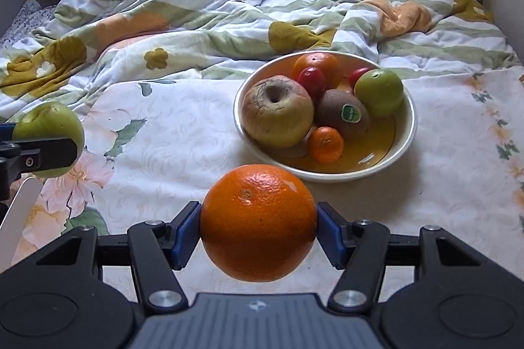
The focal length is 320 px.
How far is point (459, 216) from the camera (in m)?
0.253
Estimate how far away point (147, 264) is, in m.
0.071
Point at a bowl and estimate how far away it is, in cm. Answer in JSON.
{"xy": [405, 116], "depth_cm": 31.6}
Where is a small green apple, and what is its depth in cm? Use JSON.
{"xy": [52, 120], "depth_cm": 15.8}
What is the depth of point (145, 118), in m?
0.394
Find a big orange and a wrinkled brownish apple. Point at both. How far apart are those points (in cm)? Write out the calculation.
Big orange: pixel (260, 213), depth ≈ 11.4 cm
Wrinkled brownish apple: pixel (276, 113), depth ≈ 28.4 cm
Offset in the image plane ≈ 5.1 cm
Depth offset = 28.4 - 11.4 = 17.0 cm
Distance = √(offset in the image plane² + depth offset²) = √(5.1² + 17.0²) = 17.7 cm
